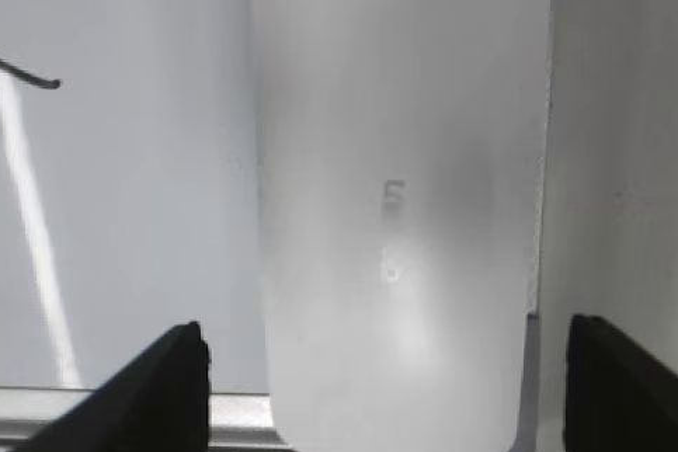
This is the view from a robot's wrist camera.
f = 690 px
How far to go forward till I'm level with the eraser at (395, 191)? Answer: ~39 mm
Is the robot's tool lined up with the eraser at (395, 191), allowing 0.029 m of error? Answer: yep
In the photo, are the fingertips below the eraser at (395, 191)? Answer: yep
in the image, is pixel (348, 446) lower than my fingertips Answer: yep
